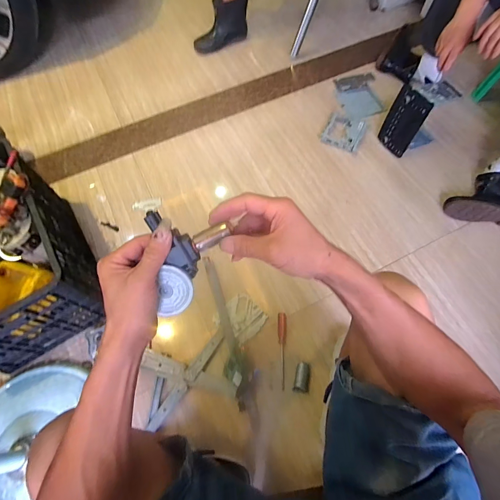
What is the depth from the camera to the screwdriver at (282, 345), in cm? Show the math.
Edges: (282, 312), (282, 390)
Actual span across the view ~ 21.2 cm
Span in pixels = 390 - 312 = 78 px
Focal length ~ 300 px
Distance = focal length * actual span / span in pixels = 300 * 21.2 / 78 = 81.5 cm
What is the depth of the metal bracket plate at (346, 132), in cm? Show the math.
Edges: (325, 125), (362, 139)
Actual span across the view ~ 14.8 cm
Span in pixels = sqrt((362 - 325)**2 + (139 - 125)**2) = 40 px
Distance = focal length * actual span / span in pixels = 300 * 14.8 / 40 = 111.0 cm
